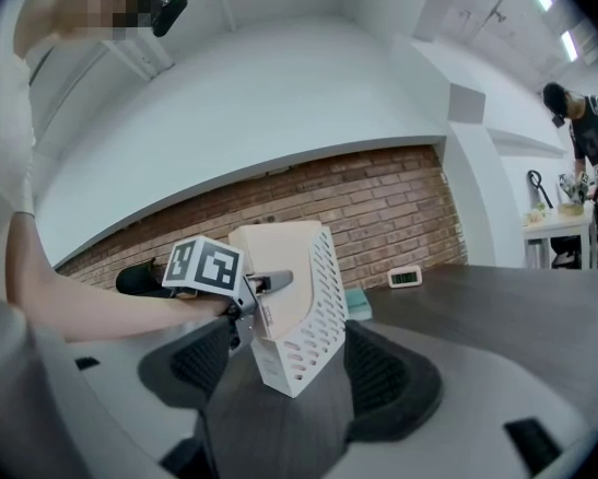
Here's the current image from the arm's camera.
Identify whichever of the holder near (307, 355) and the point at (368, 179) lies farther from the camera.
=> the point at (368, 179)
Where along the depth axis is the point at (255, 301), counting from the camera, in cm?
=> 21.7 cm
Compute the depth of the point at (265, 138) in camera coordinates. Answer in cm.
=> 66.7 cm
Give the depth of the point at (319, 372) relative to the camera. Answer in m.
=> 0.296 m
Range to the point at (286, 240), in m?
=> 0.329 m
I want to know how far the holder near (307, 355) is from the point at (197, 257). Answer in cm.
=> 27.4 cm
